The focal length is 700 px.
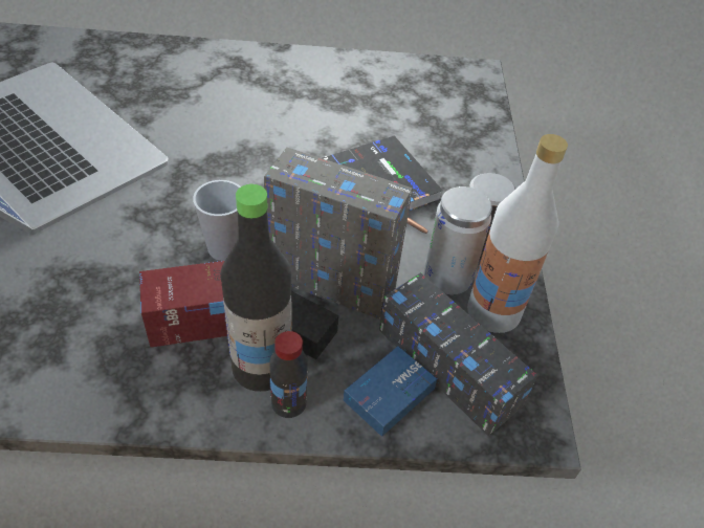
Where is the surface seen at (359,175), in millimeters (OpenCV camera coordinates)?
(10, -109, 866)

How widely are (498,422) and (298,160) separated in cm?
40.3

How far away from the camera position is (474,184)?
975 mm

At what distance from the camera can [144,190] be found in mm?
1100

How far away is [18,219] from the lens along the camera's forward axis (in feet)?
3.276

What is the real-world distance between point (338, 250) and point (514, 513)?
903 mm

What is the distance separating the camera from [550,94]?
2539 mm

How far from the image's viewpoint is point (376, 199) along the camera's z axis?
0.839 metres

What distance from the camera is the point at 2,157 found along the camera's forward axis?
3.644 ft

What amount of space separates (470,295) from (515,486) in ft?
2.490

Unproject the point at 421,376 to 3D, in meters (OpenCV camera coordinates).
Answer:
(0.087, 0.141, 0.878)

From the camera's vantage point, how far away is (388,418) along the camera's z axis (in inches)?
32.93

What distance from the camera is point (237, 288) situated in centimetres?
73.7

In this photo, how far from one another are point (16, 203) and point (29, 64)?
0.384 m

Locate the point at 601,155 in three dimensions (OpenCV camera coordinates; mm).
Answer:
(831, -361, 2329)

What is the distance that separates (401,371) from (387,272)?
0.125 m

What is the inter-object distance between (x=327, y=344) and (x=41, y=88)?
2.369 feet

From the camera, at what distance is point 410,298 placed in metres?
0.895
